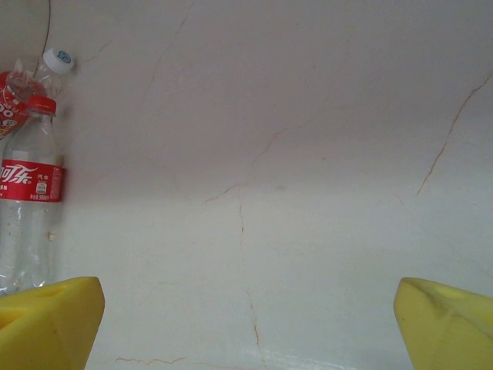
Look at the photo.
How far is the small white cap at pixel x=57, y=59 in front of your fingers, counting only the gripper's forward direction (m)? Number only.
0.335
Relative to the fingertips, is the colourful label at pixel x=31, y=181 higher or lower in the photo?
Higher.
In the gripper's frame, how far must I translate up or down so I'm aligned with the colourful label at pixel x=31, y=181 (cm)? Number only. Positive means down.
8.0
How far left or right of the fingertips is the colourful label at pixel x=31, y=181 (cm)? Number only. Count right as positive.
-25.0
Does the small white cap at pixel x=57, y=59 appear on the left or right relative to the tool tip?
left
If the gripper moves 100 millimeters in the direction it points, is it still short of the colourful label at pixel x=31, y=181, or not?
Yes.
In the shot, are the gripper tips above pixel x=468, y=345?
Yes.
